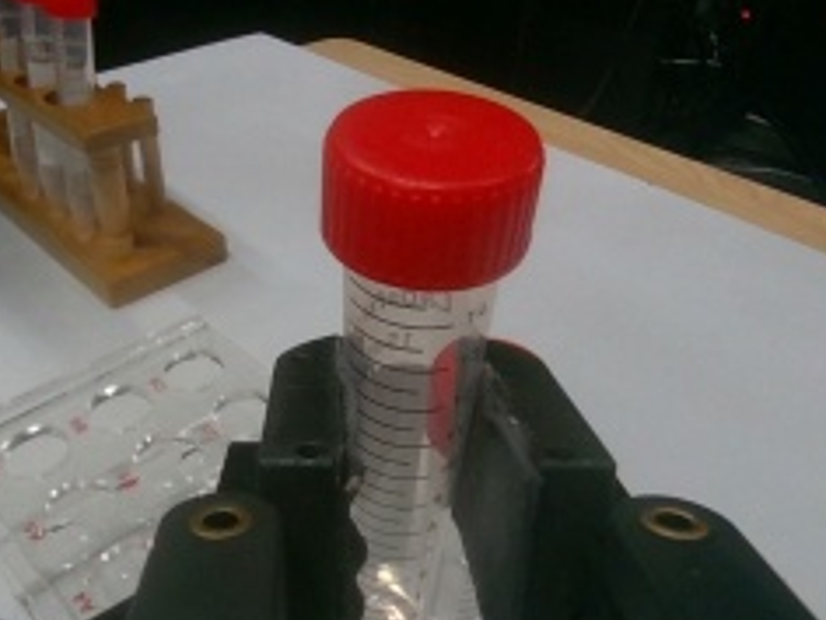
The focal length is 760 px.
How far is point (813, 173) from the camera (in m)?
1.586
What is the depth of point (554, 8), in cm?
155.0
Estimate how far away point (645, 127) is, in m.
1.690
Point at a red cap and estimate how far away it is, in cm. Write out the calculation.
Pixel: (435, 155)
Edge pixels: (323, 190), (537, 190)
Apparent size = 537 - 323 = 214 px
Physical size ~ 1.7 cm
Distance = focal length * physical size / apparent size = 760 * 1.7 / 214 = 6.0 cm
